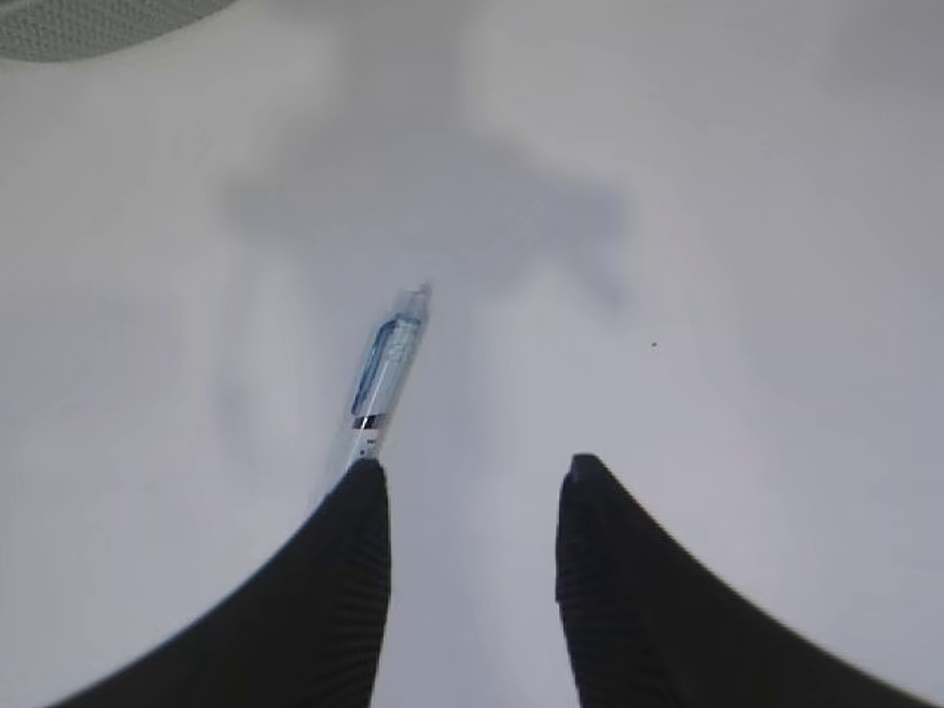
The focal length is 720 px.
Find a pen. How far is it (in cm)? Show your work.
Position in the image: (394, 345)
Edge pixels: (363, 368), (403, 383)
Apparent span = √((403 - 363)² + (383 - 368)²) = 43 px
True span ≈ 1.8 cm
Distance = focal length × true span / apparent span = 720 × 1.8 / 43 = 30.1 cm
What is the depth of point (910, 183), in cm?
28.3
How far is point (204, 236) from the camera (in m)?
0.323
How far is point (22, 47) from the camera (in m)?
0.290
